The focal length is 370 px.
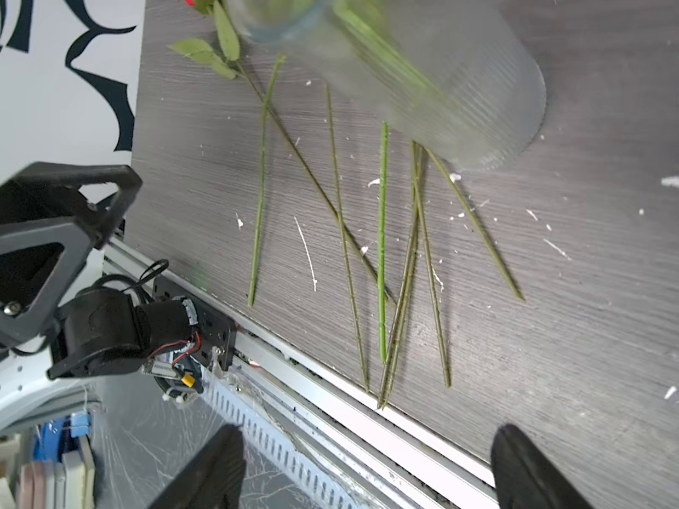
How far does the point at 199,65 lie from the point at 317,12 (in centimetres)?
47.9

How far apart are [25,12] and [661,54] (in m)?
0.792

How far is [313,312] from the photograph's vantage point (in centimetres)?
39.3

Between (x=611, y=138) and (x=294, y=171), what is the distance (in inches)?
11.44

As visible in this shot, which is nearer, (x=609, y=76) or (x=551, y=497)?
(x=551, y=497)

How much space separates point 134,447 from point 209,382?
0.852 ft

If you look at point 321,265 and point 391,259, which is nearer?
point 391,259

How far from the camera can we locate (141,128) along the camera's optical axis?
0.634 meters

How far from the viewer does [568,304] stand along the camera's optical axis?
23.7 centimetres

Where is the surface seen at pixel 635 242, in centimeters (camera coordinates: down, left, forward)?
(-0.7, -18.4, 21.2)

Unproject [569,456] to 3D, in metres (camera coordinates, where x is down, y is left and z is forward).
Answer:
(0.126, -0.155, 0.240)

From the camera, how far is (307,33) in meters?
0.125

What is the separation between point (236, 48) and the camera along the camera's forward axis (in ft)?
1.404

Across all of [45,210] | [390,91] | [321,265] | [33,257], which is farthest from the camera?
[321,265]

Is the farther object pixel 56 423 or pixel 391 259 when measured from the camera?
pixel 56 423

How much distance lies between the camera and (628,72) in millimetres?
210

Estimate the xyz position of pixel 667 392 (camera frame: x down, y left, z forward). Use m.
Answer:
(0.076, -0.194, 0.206)

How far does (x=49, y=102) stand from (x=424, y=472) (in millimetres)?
738

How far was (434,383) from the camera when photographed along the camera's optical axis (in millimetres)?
305

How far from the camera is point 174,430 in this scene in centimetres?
56.9

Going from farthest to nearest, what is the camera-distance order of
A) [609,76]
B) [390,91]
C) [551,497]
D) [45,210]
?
[45,210] > [609,76] > [390,91] > [551,497]

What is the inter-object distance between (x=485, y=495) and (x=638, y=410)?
12.6 cm

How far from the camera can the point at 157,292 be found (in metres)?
0.589
